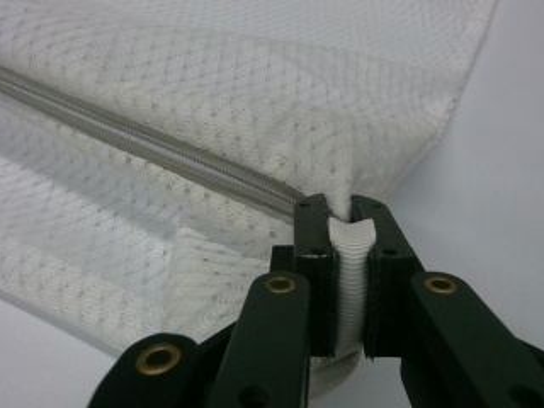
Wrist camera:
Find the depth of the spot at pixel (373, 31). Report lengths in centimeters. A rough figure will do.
22
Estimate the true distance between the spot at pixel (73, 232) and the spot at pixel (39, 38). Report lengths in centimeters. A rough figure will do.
9
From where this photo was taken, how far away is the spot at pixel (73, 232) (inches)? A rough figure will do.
6
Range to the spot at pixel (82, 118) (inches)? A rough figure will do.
7
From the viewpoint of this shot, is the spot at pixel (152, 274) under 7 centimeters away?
No.
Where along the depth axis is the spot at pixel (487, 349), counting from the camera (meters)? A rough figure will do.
0.05
